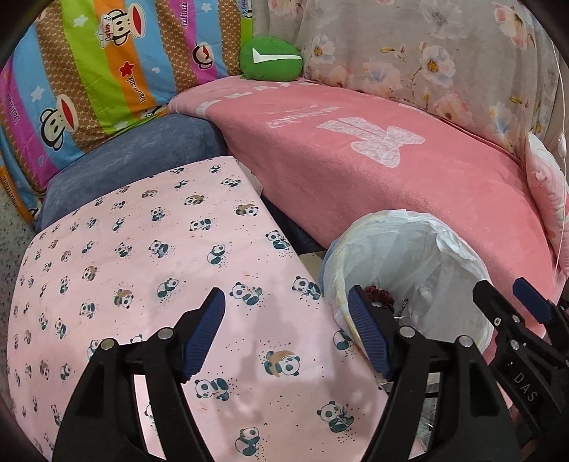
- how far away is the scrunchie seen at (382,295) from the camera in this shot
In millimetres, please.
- 417 mm or so.
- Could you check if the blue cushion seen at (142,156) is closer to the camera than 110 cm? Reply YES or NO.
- YES
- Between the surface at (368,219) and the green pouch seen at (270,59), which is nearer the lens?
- That's the surface at (368,219).
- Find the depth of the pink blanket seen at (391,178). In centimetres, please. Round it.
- That's 35 cm.
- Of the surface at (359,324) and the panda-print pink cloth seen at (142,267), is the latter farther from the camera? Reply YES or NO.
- YES
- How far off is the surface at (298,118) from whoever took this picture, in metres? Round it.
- Looks like 0.51 m.
